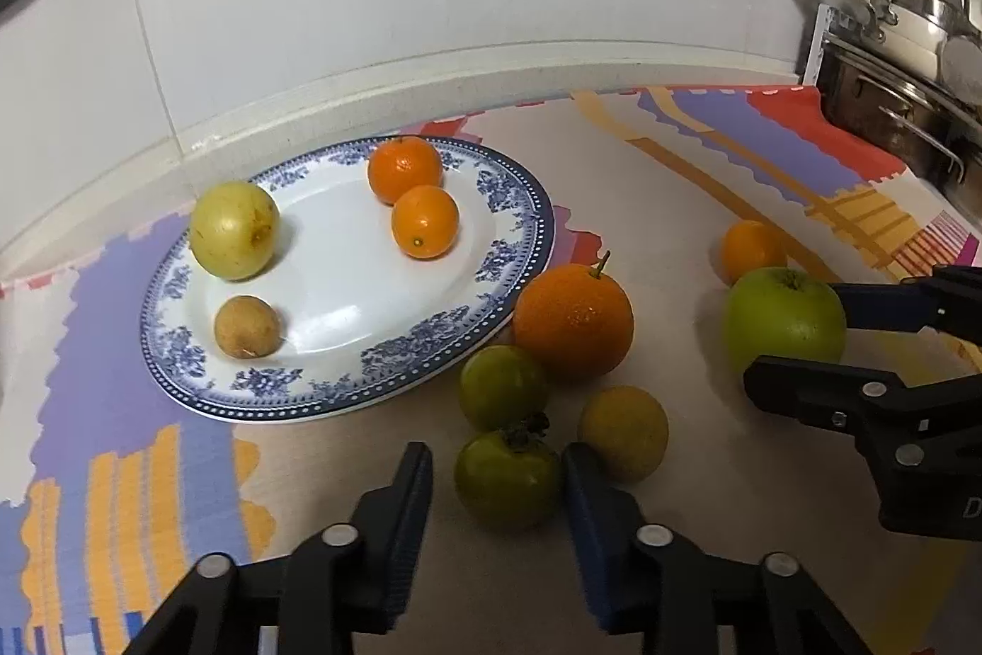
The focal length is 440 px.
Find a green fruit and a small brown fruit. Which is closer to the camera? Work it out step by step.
Green fruit: pixel (503, 385), depth ≈ 12.6 cm
Small brown fruit: pixel (247, 327), depth ≈ 14.8 cm
Comparison: 12.6 < 14.8
Answer: green fruit
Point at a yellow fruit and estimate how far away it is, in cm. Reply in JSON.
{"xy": [625, 423], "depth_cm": 11.7}
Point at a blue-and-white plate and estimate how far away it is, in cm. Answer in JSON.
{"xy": [373, 321], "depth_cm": 17.1}
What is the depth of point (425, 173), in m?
0.215
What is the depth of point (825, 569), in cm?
9.8
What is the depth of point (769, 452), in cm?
12.9
